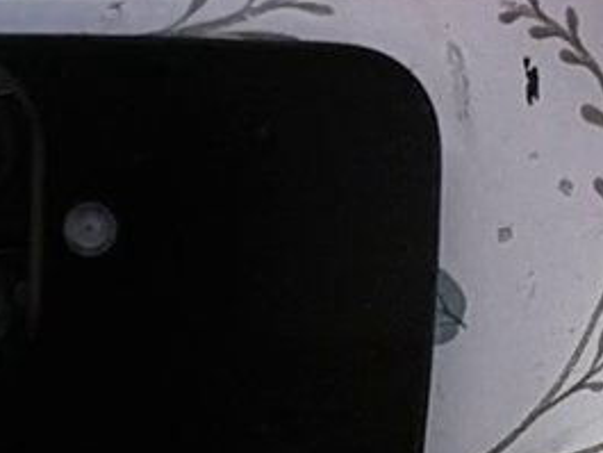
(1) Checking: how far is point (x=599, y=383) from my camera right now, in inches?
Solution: 4.2
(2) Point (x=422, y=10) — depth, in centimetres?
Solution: 9.8
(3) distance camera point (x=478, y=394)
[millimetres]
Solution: 103
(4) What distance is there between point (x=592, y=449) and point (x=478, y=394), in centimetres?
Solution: 2.2
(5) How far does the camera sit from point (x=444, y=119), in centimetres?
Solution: 10.0
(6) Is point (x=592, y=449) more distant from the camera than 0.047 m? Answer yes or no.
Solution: yes
